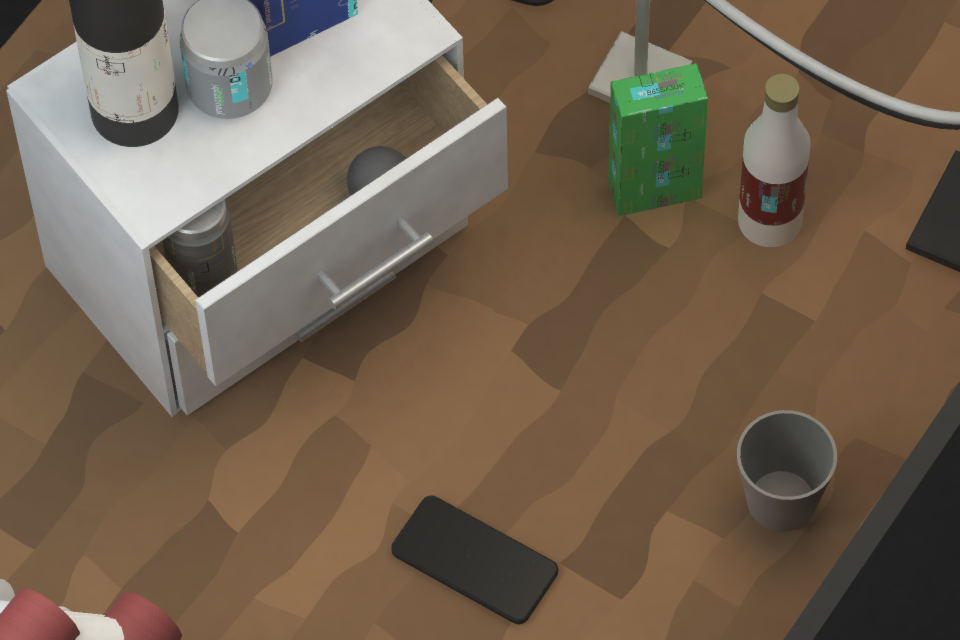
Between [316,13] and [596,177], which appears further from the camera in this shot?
[596,177]

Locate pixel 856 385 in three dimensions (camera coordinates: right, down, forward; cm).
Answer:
(34.3, 6.0, 372.2)

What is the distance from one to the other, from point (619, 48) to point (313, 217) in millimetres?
412

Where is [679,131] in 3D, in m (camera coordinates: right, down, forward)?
(0.181, -0.171, 3.701)

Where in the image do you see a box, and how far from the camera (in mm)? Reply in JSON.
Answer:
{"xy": [657, 139], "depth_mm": 3704}

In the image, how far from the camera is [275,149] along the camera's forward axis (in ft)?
11.46

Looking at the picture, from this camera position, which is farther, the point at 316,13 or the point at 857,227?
the point at 857,227

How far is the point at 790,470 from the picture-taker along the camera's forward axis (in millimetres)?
3673

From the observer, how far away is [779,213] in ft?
12.27

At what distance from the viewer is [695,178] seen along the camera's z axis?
378.3 centimetres

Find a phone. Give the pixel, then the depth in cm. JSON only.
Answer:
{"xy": [475, 559], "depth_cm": 363.4}

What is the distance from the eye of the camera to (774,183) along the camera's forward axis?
12.109ft

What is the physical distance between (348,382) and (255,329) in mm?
228

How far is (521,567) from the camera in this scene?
3.63m

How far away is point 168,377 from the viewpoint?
365.5 centimetres

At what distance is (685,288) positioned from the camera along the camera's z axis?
3773 millimetres

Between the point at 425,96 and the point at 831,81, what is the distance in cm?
37.2

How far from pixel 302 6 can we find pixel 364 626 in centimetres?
55.4
